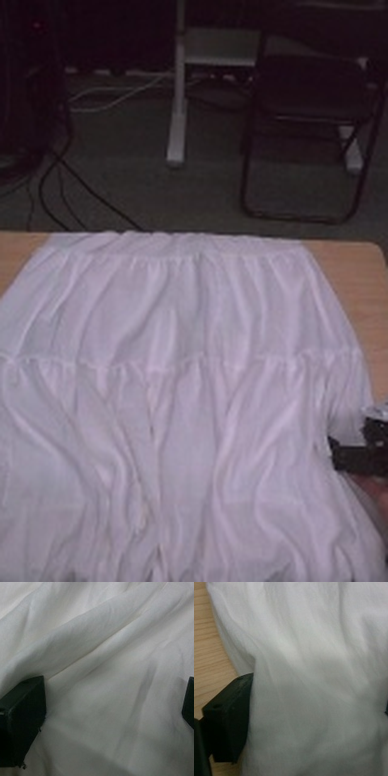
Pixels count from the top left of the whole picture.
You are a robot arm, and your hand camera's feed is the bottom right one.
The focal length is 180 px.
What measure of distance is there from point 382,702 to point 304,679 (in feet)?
0.184

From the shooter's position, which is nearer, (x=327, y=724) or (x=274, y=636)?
(x=327, y=724)

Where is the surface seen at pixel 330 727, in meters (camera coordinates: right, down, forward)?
(0.024, 0.030, 0.104)

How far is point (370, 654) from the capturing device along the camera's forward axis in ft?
0.434

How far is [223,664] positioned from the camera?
0.128m

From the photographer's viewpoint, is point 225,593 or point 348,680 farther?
point 225,593

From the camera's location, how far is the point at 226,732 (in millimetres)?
72

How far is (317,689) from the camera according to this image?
115 mm

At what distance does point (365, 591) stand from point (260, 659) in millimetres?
120

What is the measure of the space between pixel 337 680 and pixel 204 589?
0.147 m

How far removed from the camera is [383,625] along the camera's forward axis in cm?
13.5

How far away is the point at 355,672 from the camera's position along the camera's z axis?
124mm

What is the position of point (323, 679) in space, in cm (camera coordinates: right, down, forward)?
(2.3, 0.0, 12.1)

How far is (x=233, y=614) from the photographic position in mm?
143

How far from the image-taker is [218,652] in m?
0.133

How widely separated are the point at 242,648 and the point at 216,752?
72 millimetres

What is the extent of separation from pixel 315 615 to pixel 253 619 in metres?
0.052

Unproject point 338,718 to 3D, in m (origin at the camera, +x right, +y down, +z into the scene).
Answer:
(0.029, 0.025, 0.106)

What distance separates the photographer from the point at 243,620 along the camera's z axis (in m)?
0.140

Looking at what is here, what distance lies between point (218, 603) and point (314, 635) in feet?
0.269

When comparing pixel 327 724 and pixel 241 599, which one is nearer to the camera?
pixel 327 724
